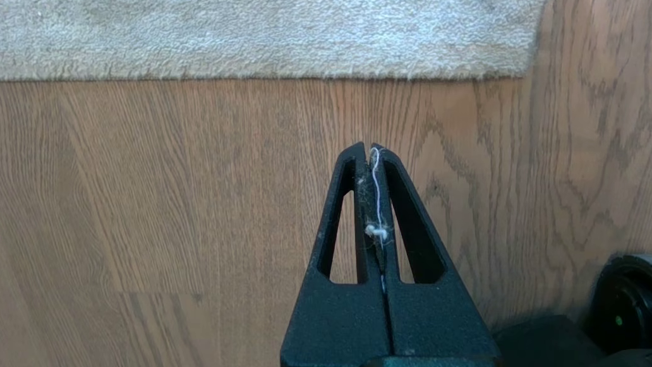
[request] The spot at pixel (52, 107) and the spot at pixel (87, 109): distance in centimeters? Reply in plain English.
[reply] It comes to 4.0 centimeters.
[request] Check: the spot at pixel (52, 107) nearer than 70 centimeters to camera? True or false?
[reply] true
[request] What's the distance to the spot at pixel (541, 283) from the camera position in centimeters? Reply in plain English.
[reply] 51.9 centimeters.
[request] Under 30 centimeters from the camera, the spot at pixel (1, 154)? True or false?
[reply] false
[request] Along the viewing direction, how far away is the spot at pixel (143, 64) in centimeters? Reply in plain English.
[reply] 42.0 centimeters.
